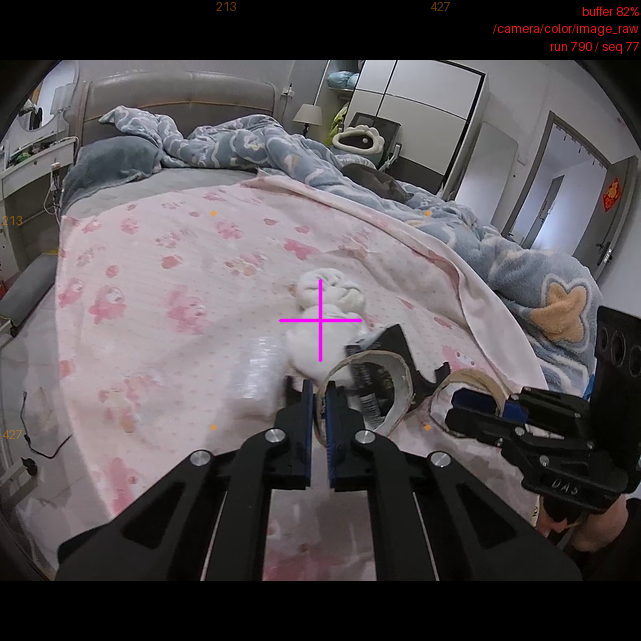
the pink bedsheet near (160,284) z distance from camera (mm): 230
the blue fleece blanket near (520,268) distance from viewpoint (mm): 252
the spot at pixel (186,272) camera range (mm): 255
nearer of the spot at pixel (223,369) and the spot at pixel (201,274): spot at pixel (223,369)
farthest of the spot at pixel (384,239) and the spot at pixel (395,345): spot at pixel (384,239)
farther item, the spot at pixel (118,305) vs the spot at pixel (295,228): spot at pixel (295,228)
